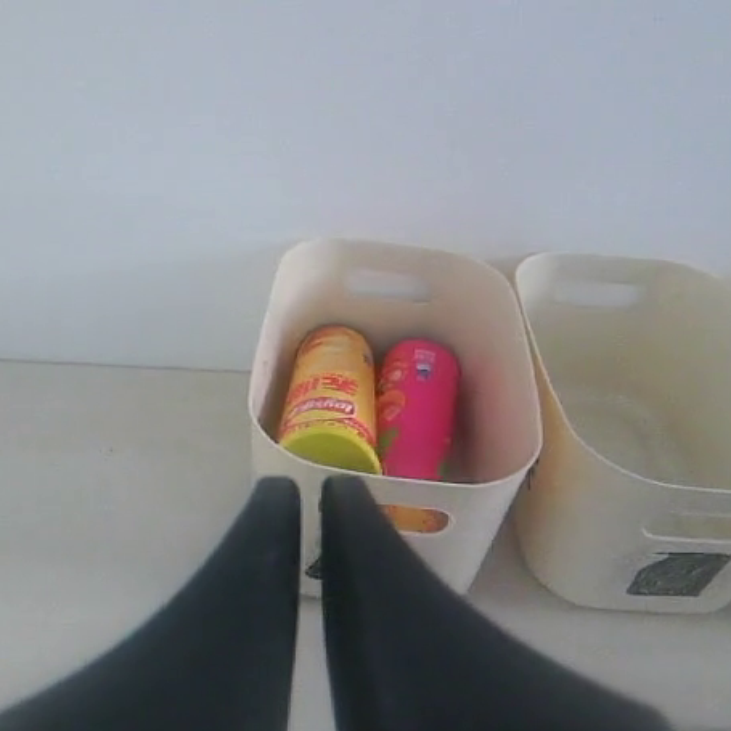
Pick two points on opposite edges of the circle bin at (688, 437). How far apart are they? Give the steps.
Physical span ~ 26.7 cm
Opposite edges: (673, 264), (673, 611)
Apparent span = 611 - 264 = 347 px
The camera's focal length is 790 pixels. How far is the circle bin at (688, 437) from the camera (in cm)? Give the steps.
Depth = focal length * physical span / apparent span = 790 * 26.7 / 347 = 60.8 cm
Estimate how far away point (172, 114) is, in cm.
54.9
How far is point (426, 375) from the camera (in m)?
0.62
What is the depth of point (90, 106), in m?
0.55
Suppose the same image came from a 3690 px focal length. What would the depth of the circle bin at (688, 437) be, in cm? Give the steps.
Depth = focal length * physical span / apparent span = 3690 * 26.7 / 347 = 283.9 cm
